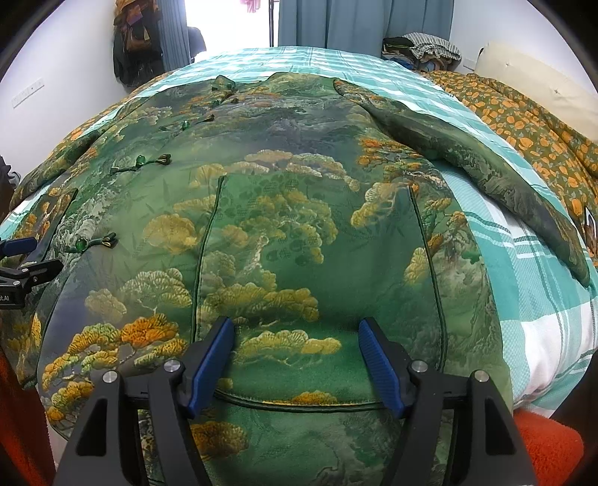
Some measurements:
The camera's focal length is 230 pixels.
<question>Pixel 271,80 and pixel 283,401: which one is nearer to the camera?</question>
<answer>pixel 283,401</answer>
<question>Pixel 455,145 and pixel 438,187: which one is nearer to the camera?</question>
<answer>pixel 438,187</answer>
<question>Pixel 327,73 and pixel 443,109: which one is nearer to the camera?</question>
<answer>pixel 443,109</answer>
